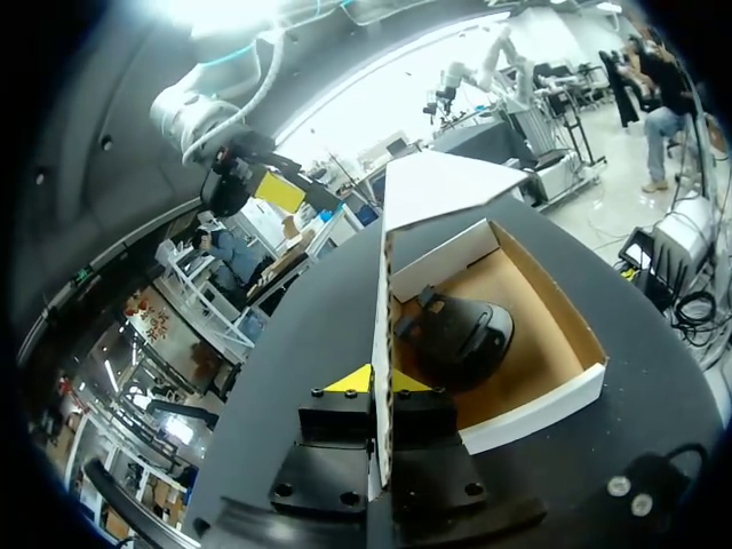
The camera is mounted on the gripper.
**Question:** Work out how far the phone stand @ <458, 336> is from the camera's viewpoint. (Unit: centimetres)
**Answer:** 17.6 cm

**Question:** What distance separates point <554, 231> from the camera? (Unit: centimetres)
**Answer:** 20.9 cm

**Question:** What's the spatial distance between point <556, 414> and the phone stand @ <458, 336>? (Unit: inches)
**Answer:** 3.9 in

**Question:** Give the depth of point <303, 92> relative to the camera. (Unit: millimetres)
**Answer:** 3118 mm

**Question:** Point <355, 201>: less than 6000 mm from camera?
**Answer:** yes

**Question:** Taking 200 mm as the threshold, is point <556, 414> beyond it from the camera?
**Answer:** no

